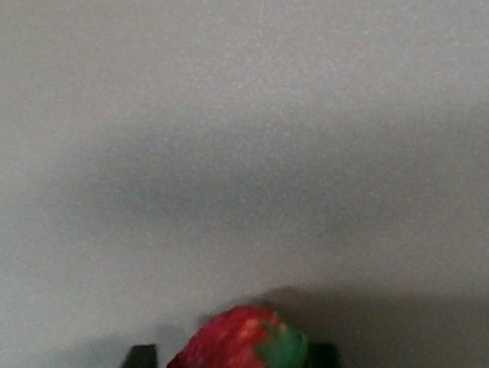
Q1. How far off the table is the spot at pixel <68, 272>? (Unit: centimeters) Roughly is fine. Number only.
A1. 0

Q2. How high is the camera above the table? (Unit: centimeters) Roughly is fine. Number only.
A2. 14

